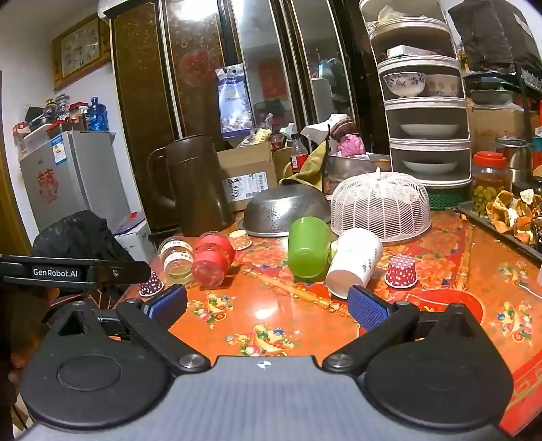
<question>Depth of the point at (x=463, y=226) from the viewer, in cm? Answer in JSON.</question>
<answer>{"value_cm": 39.8}</answer>
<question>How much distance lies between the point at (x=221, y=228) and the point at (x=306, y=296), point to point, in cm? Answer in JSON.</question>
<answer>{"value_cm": 37.2}</answer>
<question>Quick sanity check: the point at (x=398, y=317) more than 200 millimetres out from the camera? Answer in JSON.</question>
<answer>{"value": false}</answer>
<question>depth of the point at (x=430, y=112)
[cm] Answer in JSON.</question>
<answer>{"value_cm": 44.0}</answer>
